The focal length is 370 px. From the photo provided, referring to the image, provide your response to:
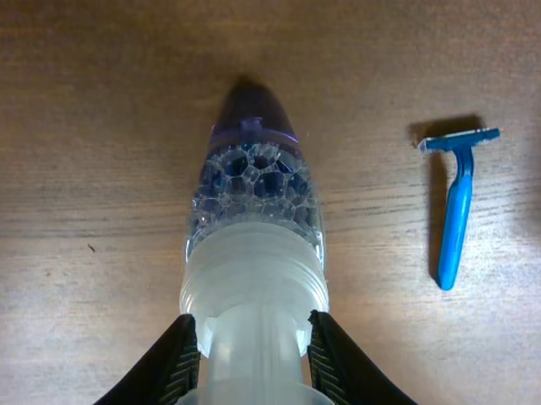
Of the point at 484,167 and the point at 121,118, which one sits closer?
the point at 121,118

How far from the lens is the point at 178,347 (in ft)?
0.241

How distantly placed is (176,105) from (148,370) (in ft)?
0.518

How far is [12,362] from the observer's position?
26.7cm

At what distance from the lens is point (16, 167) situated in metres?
0.203

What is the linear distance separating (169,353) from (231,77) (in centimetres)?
15.5

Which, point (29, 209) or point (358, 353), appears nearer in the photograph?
point (358, 353)

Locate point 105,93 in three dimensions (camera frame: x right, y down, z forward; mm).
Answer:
(-87, -57, 190)

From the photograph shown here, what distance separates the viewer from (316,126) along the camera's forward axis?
0.681 ft

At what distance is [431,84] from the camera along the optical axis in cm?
20.2

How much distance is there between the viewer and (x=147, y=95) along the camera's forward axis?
0.629 ft

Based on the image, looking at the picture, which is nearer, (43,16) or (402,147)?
(43,16)

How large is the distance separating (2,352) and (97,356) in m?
0.069

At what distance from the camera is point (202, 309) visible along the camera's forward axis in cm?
10.0

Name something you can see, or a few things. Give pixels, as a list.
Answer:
- clear bottle (255,208)

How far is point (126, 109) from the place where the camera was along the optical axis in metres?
0.194

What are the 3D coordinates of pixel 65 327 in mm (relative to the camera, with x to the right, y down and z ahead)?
(-148, 91, 257)

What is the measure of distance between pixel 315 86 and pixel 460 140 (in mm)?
87
